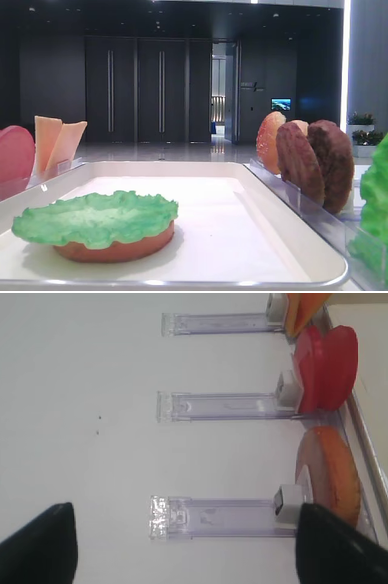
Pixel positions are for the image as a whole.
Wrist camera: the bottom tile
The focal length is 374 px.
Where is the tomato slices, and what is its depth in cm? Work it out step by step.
Pixel: (327, 367)
Opposite edges: (325, 333), (325, 411)
Apparent span = 411 - 333 = 78 px
Physical span ~ 7.4 cm
Depth = focal length * physical span / apparent span = 374 * 7.4 / 78 = 35.5 cm
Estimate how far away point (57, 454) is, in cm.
37.9
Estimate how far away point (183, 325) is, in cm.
48.8
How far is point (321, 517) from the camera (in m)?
0.103
